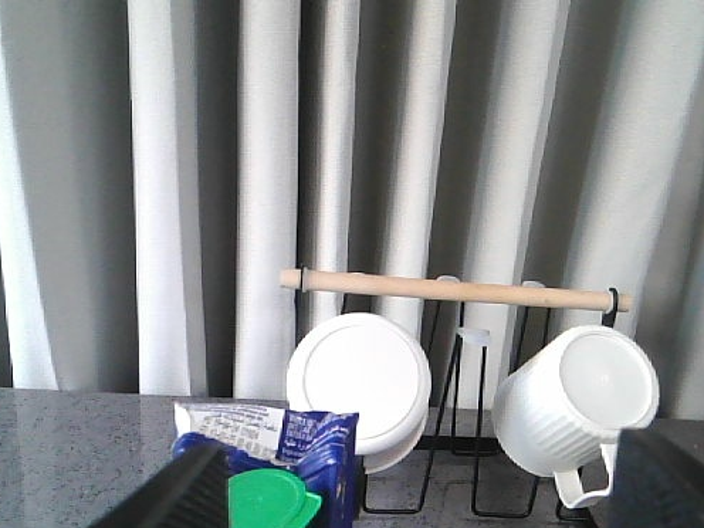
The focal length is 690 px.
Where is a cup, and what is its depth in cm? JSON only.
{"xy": [564, 408], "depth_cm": 42.0}
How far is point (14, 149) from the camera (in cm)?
53.1
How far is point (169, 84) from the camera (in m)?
0.53
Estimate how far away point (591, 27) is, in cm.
58.3
